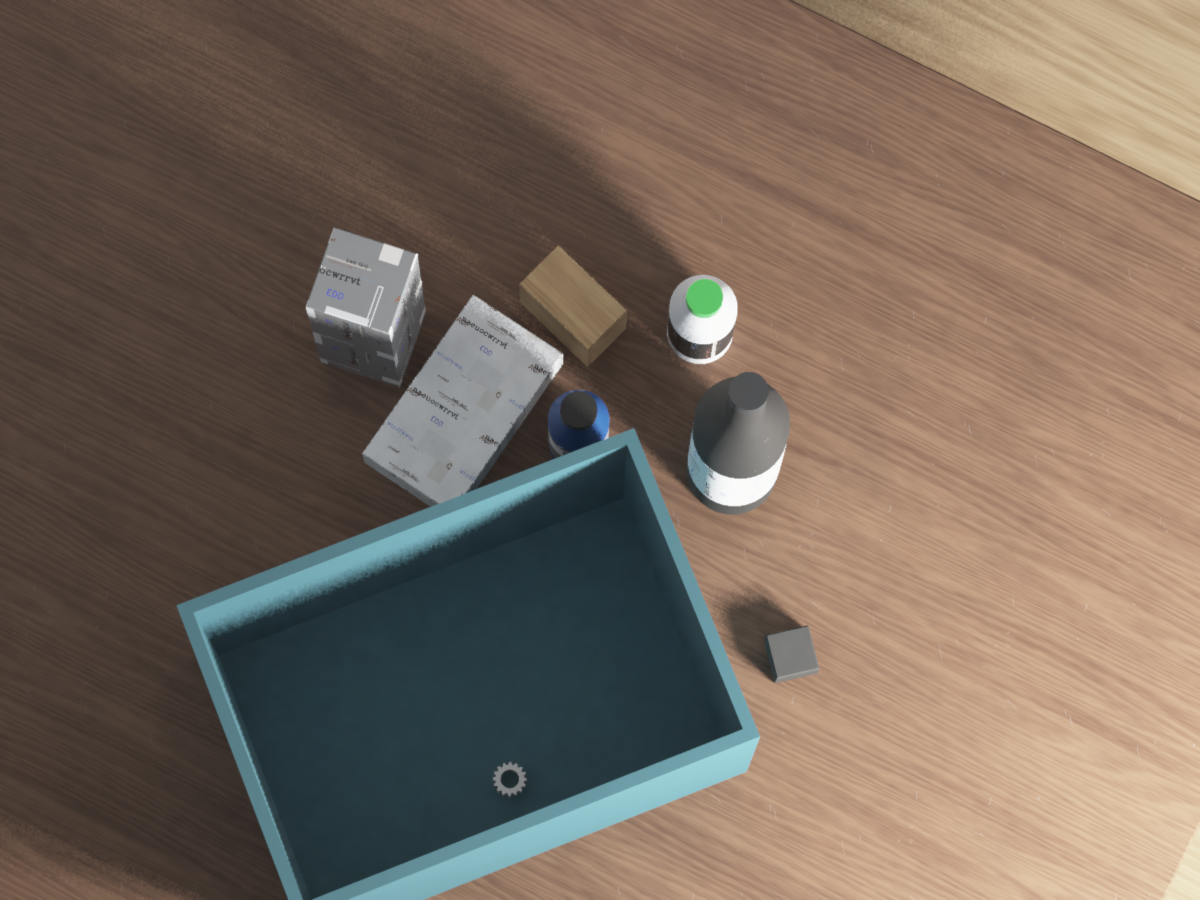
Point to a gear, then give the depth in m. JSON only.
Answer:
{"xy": [509, 790], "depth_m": 3.110}

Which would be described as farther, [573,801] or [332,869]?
[332,869]

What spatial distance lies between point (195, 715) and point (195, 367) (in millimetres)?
294

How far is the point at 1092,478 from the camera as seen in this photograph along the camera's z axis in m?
3.19

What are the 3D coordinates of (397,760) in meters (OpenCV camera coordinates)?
(-0.166, 0.255, 3.131)

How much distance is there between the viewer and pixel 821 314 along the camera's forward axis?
10.547ft

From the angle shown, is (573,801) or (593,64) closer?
(573,801)

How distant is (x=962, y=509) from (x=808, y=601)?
0.496 feet

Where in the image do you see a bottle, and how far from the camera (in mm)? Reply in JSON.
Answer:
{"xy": [737, 444], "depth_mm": 2969}

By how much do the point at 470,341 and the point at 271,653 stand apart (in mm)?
306

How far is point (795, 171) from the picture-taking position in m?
3.24

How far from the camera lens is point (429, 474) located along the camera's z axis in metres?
3.14

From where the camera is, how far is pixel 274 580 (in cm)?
294.1

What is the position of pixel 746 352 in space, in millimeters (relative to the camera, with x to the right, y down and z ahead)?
(123, -82, 3207)

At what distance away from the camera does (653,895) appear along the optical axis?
3113 millimetres

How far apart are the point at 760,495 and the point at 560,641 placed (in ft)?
0.67

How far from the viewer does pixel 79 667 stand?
314.7cm

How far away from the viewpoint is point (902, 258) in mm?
3225
